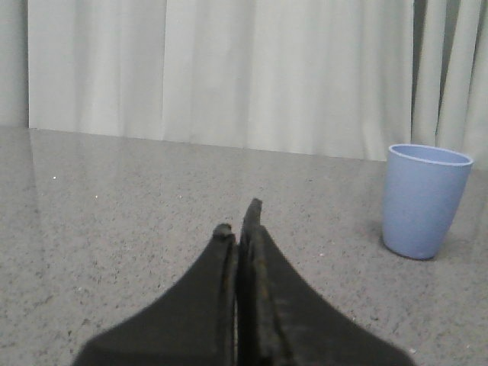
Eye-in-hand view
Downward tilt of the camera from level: 19 deg
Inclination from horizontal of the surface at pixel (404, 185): 84 deg
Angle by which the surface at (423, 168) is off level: 86 deg
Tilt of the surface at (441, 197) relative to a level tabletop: 82 deg
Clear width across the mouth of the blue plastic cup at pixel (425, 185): 0.075 m
